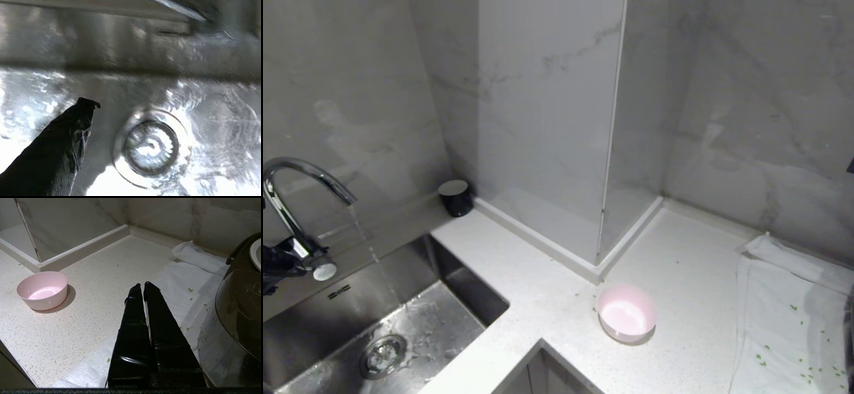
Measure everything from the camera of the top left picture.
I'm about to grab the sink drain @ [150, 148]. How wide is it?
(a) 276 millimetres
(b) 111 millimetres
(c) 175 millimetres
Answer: (b)
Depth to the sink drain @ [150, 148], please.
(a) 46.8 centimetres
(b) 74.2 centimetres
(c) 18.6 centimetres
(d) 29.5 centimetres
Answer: (a)
